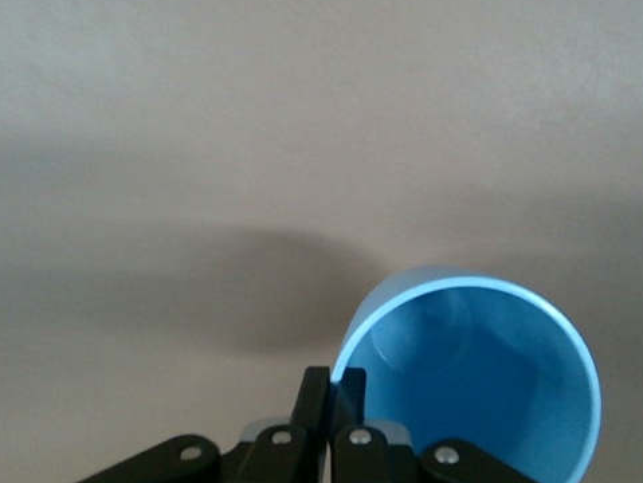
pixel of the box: can't see any box
cup (x, y): <490, 383>
measured depth of the surface at <446, 291> (centimetres): 24.8
